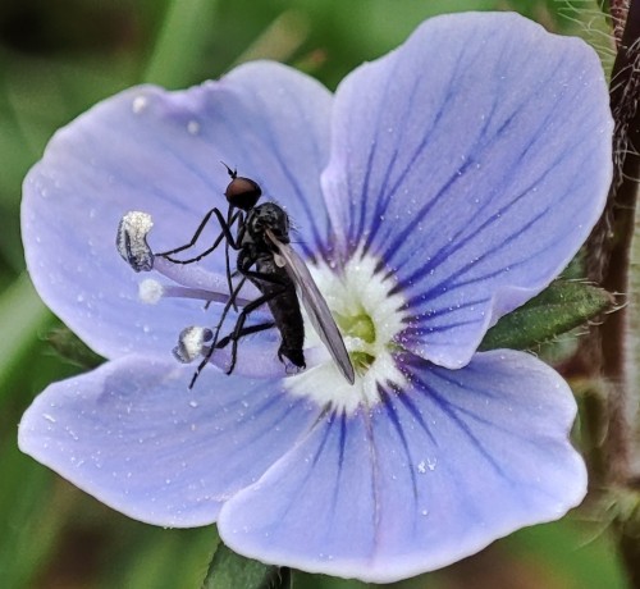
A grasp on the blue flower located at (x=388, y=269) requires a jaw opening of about 1.1cm.
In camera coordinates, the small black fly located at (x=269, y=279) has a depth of 3.3cm.
